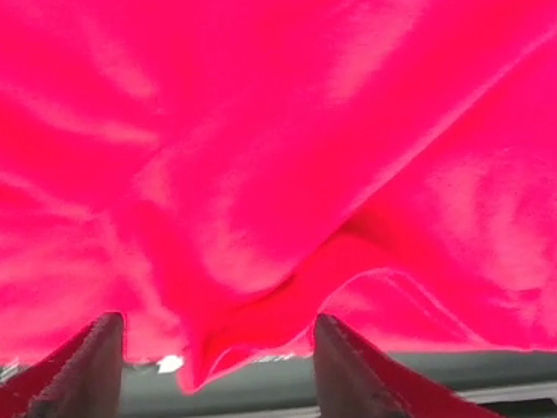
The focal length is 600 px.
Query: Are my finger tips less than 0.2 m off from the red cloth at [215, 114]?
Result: yep
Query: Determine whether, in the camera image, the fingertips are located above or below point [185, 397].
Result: above
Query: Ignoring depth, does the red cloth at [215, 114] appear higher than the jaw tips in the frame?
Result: yep
